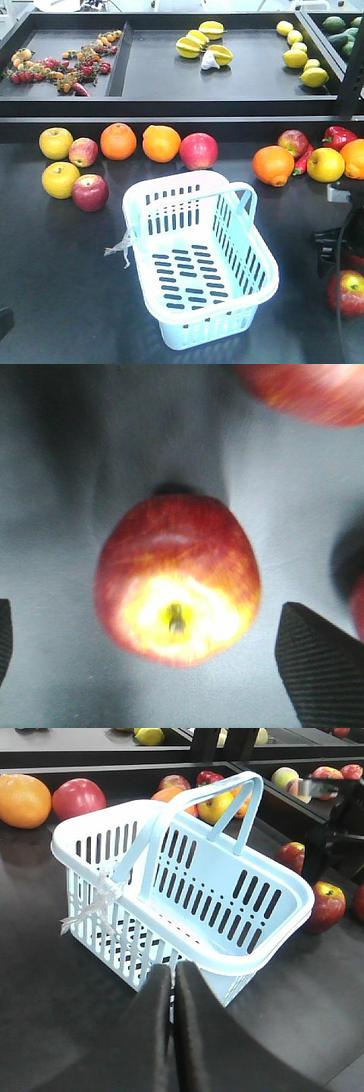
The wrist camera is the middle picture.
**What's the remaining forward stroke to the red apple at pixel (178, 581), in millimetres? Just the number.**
27

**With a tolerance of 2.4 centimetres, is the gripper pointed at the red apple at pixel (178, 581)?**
yes

